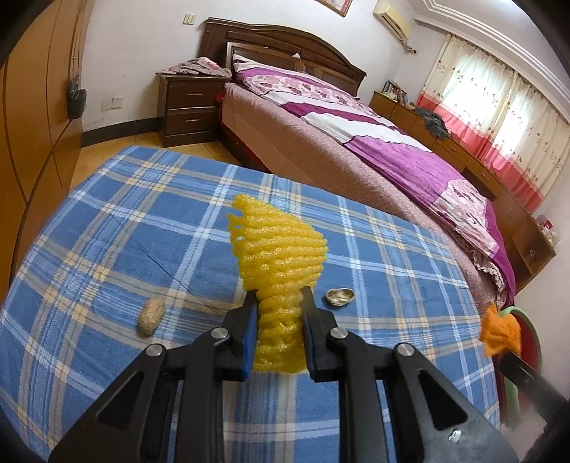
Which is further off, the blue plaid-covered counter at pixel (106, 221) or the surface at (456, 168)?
The surface at (456, 168).
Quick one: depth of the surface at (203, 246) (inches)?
6.9 inches.
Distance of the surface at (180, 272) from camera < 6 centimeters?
No.
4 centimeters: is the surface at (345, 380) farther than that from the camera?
Yes.
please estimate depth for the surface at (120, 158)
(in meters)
0.216 meters.
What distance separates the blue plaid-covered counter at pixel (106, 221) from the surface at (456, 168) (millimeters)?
3192 millimeters.
